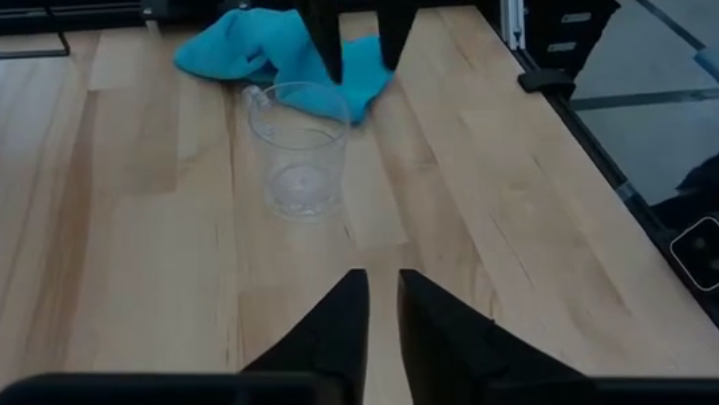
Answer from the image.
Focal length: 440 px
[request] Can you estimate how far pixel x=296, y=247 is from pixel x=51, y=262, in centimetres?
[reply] 18.1 cm
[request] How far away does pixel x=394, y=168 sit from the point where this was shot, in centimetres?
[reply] 39.3 cm
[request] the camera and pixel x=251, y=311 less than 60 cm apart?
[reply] Yes
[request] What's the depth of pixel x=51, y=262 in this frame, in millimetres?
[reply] 311 mm
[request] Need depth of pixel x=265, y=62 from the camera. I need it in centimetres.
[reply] 42.5 cm
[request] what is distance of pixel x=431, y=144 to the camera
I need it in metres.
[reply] 0.417 m
